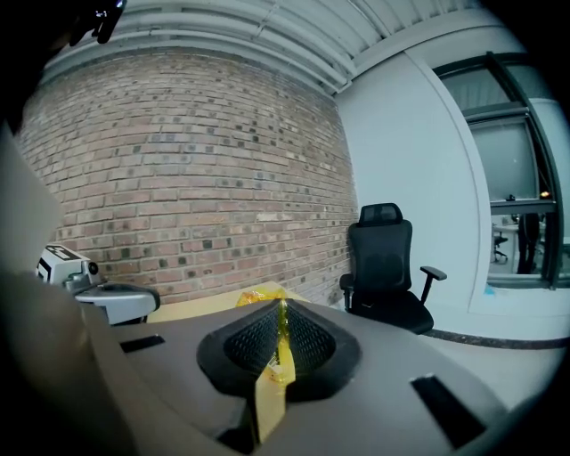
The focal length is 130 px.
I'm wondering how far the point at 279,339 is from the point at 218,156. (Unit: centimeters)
75.8 centimeters
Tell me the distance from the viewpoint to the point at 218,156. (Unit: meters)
0.585 meters
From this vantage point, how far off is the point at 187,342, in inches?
1.6 inches
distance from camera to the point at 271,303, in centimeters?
10.2 centimeters
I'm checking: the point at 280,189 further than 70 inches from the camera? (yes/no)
no
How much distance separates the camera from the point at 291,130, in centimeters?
83.8 centimeters
